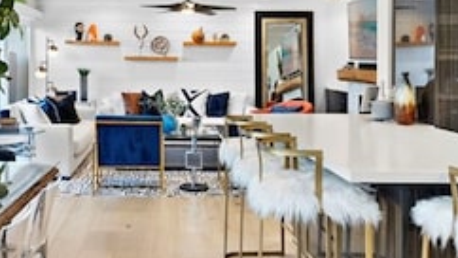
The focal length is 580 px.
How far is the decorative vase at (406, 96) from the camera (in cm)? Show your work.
Opposite edges: (405, 73), (405, 125)
Real size ≈ 32.9 cm
Size in pixels = 125 - 73 = 52 px
Depth = focal length · real size / size in pixels = 580 · 32.9 / 52 = 367.0 cm
